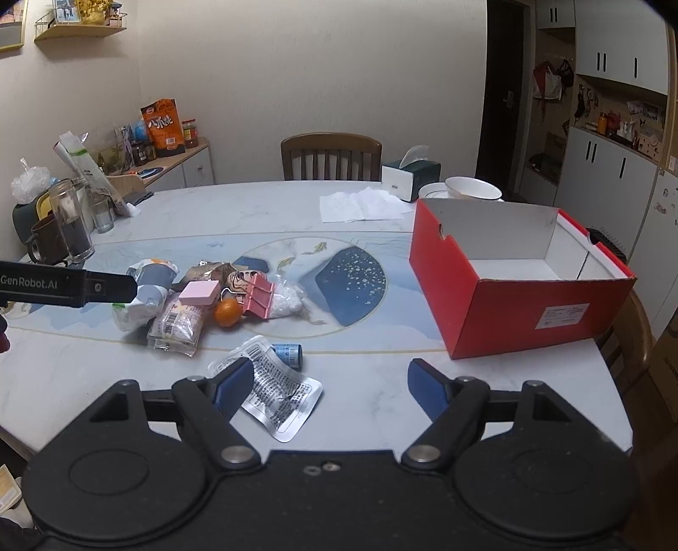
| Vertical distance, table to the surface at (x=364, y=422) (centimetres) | 0.0 |
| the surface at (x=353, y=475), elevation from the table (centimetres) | 21.0 |
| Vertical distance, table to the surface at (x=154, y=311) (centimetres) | 5.3 |
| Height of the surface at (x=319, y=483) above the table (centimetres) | 21.0 |
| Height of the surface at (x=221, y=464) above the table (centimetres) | 21.0 |
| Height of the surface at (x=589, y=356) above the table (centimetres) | 0.0 |
